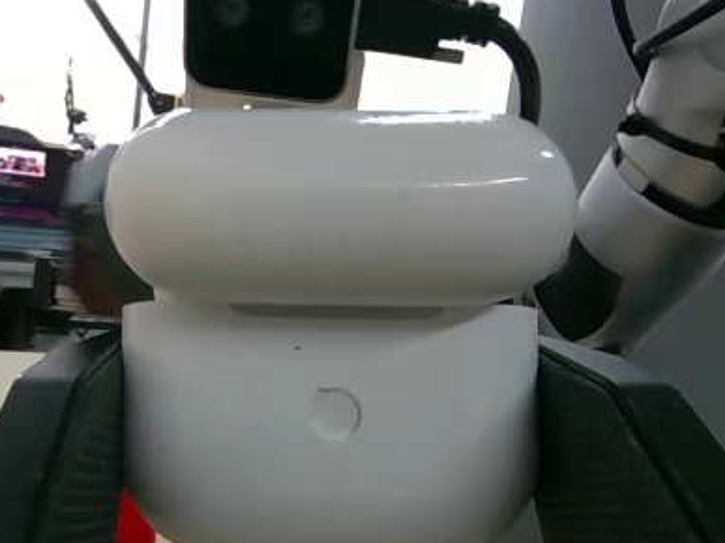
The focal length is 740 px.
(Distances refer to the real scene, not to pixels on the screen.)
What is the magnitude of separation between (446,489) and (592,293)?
284 mm

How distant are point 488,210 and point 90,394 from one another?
4.6 centimetres

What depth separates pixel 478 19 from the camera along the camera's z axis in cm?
18.9

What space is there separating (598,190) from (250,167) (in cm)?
29.5

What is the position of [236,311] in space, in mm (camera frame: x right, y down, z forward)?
(-15, 5, 86)

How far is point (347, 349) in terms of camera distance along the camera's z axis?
0.09 metres

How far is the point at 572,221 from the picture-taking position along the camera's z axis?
86mm

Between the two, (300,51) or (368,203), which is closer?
(368,203)

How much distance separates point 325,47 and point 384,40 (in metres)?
0.02

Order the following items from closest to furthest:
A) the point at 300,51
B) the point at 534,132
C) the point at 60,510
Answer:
the point at 60,510, the point at 534,132, the point at 300,51

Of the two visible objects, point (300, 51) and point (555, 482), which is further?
point (300, 51)

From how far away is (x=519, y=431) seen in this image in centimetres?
9.0

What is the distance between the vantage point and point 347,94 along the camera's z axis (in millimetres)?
190

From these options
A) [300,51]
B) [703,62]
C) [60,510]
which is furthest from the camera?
[703,62]

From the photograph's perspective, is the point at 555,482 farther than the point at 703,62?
No

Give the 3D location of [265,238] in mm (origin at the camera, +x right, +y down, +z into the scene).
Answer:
(-11, -3, 78)

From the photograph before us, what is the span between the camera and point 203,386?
83mm

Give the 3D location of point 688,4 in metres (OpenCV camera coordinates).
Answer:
(0.119, -0.099, 0.296)

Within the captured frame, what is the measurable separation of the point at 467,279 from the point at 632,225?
0.892 feet

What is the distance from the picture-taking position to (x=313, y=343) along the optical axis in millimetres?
86

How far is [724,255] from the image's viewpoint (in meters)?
0.34

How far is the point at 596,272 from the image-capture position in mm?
351

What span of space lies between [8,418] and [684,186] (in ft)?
0.98
